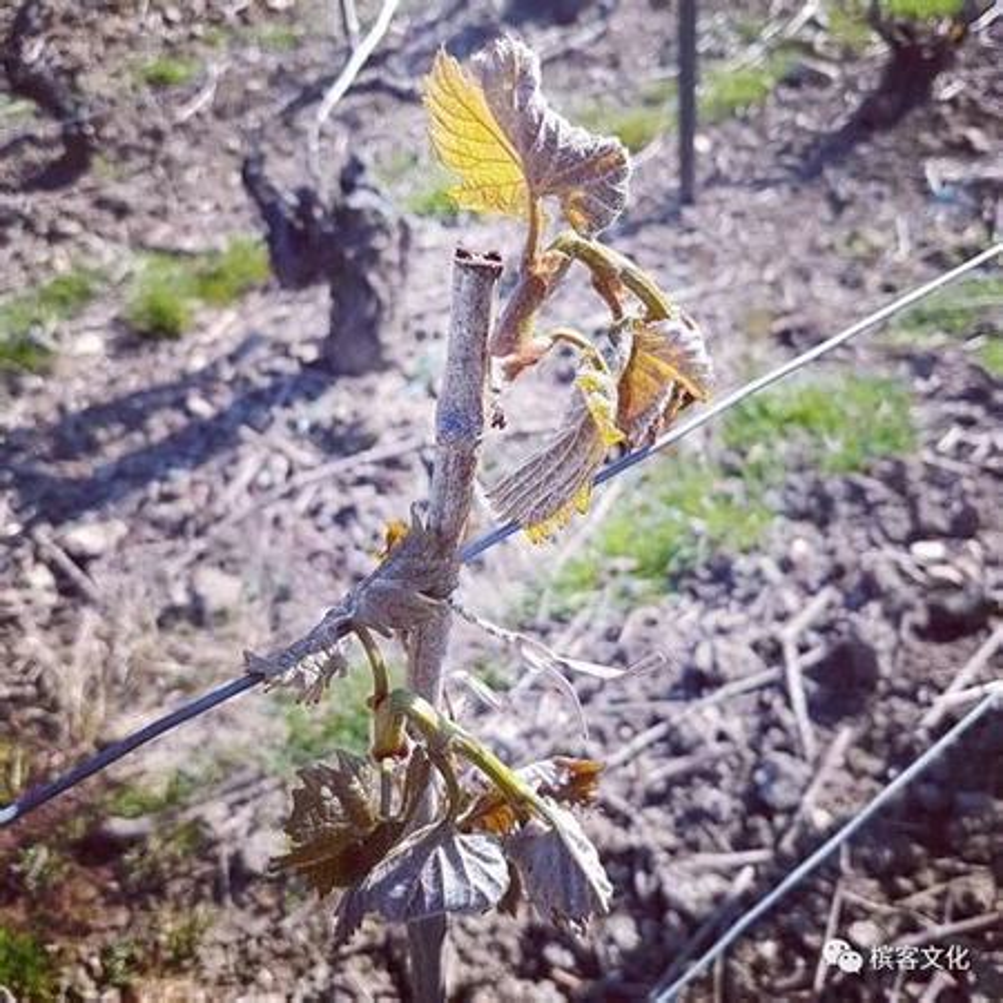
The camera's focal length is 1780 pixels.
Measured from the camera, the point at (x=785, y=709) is 110 cm away.
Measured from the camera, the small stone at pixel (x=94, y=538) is 120 cm away.
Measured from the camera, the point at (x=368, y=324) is 133 cm away.
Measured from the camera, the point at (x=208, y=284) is 144 cm away.
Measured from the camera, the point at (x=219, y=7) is 151 cm away.
